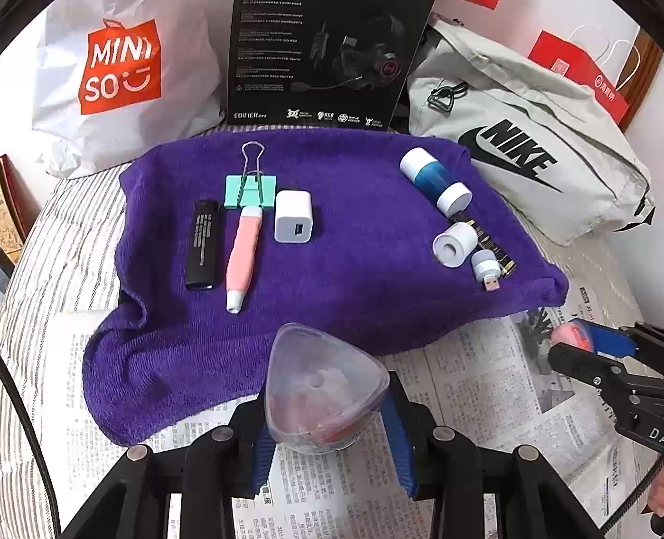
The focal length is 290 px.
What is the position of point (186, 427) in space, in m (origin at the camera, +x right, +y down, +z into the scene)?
(-0.083, 0.086, 0.131)

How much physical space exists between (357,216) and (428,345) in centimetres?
12.1

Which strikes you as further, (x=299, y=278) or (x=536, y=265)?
(x=536, y=265)

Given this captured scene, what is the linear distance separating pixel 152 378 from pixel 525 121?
428mm

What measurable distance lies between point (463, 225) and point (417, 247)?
0.045 m

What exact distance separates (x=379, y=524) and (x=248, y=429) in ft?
0.367

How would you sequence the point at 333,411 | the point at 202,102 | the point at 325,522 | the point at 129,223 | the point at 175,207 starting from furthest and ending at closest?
1. the point at 202,102
2. the point at 175,207
3. the point at 129,223
4. the point at 325,522
5. the point at 333,411

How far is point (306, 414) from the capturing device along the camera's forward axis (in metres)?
0.086

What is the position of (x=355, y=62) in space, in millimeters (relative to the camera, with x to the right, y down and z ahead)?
(27, -243, 277)

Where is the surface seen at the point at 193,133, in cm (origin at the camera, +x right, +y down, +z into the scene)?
(-16.0, -16.5, 28.9)

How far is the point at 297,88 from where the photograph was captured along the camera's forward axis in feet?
0.974

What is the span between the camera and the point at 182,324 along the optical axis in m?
0.160

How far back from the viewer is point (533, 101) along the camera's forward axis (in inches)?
10.22

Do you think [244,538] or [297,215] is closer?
[244,538]

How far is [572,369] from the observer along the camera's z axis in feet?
0.400

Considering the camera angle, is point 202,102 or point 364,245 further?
point 202,102

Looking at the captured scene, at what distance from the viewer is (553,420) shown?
6.50 inches

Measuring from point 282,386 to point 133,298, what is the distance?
10.4 cm

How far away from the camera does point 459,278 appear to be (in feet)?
0.744

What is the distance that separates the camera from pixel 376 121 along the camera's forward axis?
1.150ft

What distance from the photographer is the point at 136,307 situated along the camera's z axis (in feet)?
0.436

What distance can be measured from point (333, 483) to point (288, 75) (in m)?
0.378

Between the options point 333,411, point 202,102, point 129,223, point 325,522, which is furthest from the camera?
point 202,102
